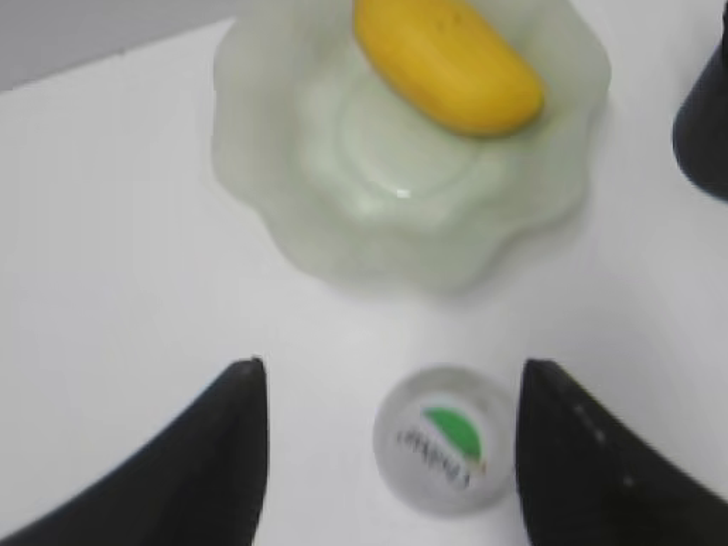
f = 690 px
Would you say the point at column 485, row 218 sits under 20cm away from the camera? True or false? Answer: false
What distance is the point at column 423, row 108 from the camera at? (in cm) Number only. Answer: 38.1
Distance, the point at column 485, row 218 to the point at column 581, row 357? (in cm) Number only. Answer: 8.8
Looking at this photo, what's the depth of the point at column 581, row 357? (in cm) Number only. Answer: 36.6
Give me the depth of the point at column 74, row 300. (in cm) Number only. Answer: 42.0
